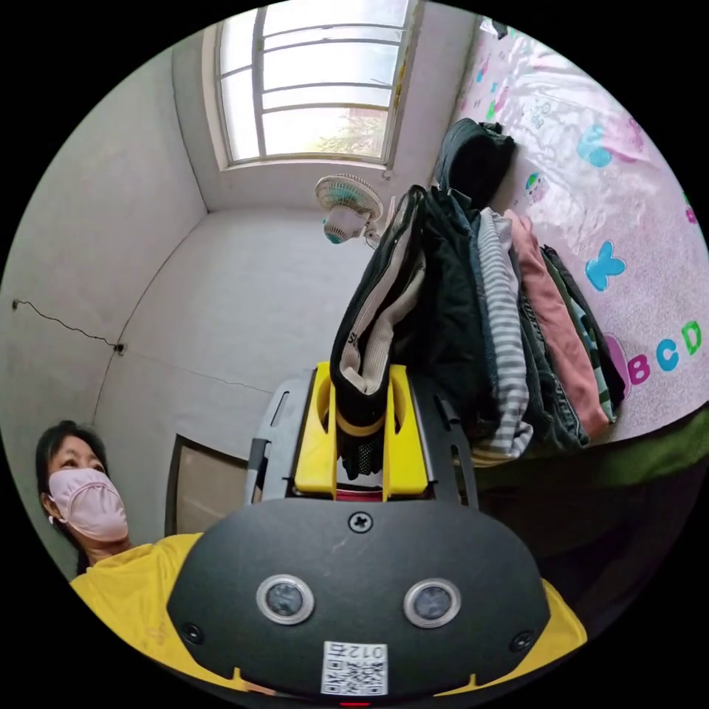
Estimate depth: the point at x=397, y=523. In cm, please. Answer: 4 centimetres
Measure the straight-line distance from the point at x=289, y=505 to the point at x=253, y=510. In cm, please. Answer: 1 centimetre
Estimate the camera's range to the point at x=308, y=518. In cm, please. Answer: 4 centimetres
i need the depth for the point at x=253, y=510
In cm, please. Answer: 4 centimetres
Find the distance between the point at x=444, y=525 and the camera. In cm, please. Answer: 4 centimetres
What's the range from the camera to the point at x=289, y=505 (cm)? Answer: 5 centimetres
Give the 3D distance separating the point at x=397, y=523 and the point at x=308, y=518. In cm, please. Answer: 2 centimetres
